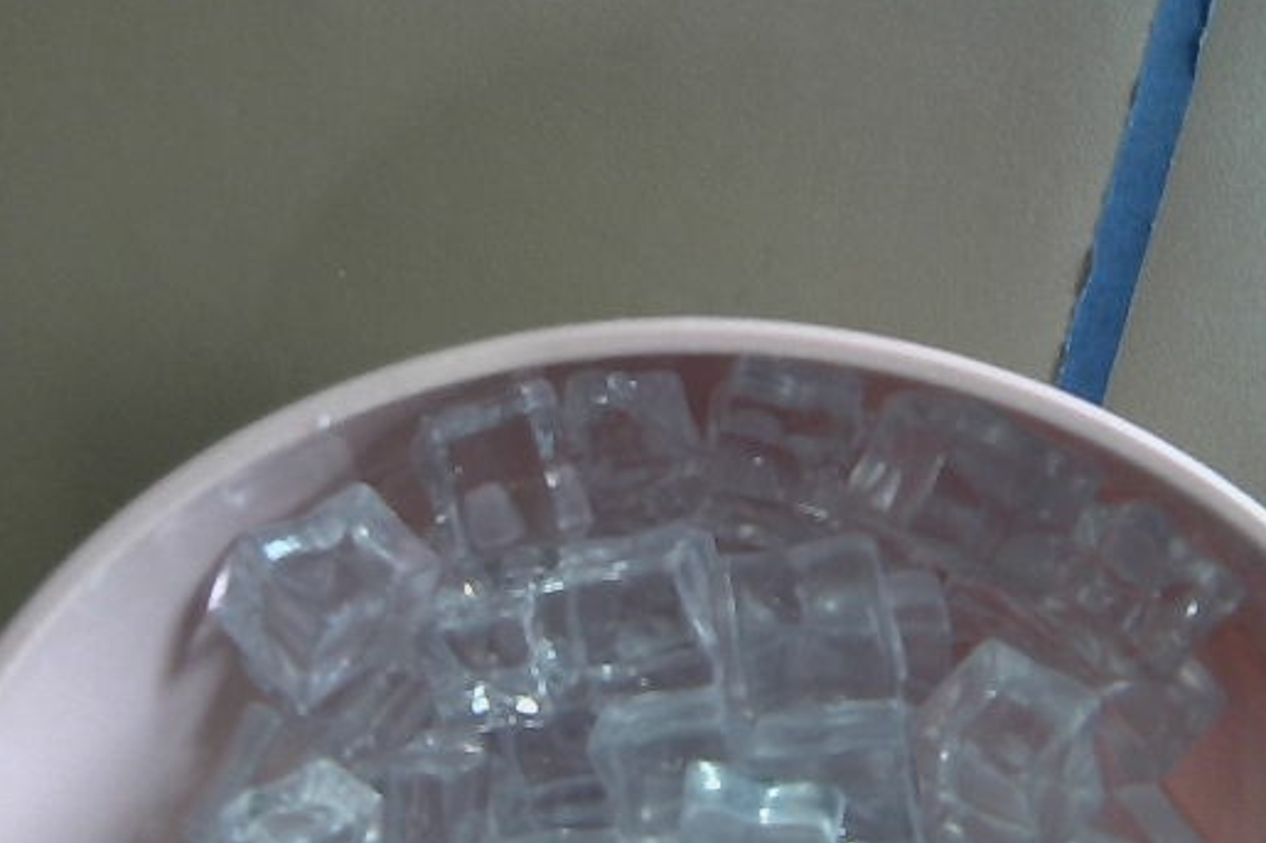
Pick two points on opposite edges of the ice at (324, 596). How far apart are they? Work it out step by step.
Real size: about 2.5 cm
Edge pixels: (260, 529), (377, 652)
Size in pixels = sqrt((377 - 260)^2 + (652 - 529)^2) = 170 px
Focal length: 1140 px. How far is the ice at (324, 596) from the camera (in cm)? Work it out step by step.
Distance = focal length * real size / size in pixels = 1140 * 2.5 / 170 = 16.8 cm
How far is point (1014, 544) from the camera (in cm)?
15.6
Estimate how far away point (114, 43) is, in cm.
21.5
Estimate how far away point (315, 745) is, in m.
0.179
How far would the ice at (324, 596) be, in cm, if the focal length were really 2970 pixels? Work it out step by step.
Distance = focal length * real size / size in pixels = 2970 * 2.5 / 170 = 43.7 cm
